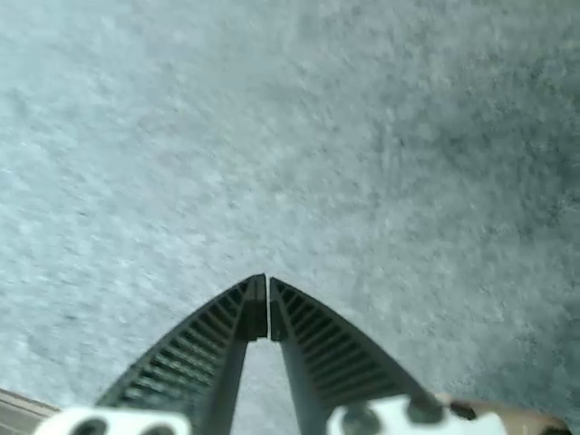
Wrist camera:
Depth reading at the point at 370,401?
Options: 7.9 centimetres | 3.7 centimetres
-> 7.9 centimetres
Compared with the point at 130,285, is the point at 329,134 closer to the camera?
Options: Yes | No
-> Yes
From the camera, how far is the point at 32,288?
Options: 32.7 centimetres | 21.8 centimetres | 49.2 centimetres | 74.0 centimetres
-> 32.7 centimetres
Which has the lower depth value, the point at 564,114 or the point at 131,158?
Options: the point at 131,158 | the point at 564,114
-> the point at 564,114
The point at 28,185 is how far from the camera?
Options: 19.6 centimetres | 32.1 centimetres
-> 32.1 centimetres
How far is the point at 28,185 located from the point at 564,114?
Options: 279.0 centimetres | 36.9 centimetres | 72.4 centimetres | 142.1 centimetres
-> 36.9 centimetres
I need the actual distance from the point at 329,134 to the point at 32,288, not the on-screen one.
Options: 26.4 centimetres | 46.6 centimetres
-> 26.4 centimetres
